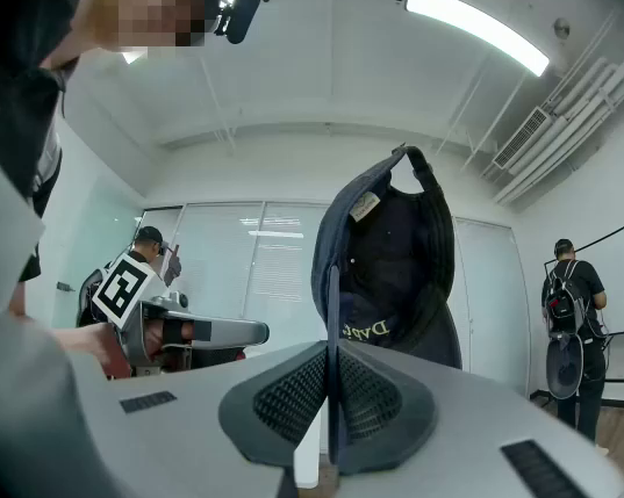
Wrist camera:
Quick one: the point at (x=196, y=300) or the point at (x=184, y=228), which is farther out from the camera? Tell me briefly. The point at (x=184, y=228) is more distant.
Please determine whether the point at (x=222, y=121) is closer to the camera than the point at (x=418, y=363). No
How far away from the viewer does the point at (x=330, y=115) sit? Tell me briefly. Roughly 6.0 feet from the viewpoint.
